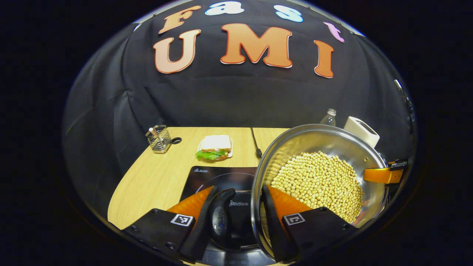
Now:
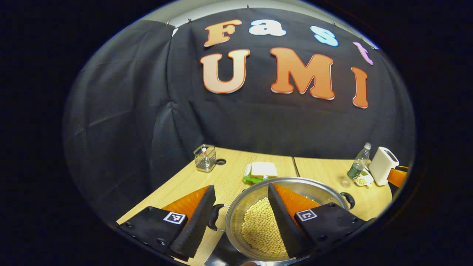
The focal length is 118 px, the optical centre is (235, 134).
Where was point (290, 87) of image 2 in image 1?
[241, 58]
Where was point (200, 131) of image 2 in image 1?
[158, 114]
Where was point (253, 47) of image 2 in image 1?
[206, 26]
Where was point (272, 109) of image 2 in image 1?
[223, 81]
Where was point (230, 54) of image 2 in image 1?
[180, 35]
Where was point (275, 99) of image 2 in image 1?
[227, 71]
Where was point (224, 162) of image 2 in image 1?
[179, 140]
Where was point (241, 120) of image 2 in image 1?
[194, 97]
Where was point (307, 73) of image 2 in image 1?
[261, 43]
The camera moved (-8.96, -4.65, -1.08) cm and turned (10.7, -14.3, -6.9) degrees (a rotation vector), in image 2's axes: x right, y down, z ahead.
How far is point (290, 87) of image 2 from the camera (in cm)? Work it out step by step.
Same point in image 1: (241, 58)
Lens distortion: too large to triangulate
Depth by eye ≈ 53.2 cm
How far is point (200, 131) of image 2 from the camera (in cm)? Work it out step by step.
Same point in image 1: (158, 114)
Lens distortion: too large to triangulate
Depth by eye ≈ 87.7 cm
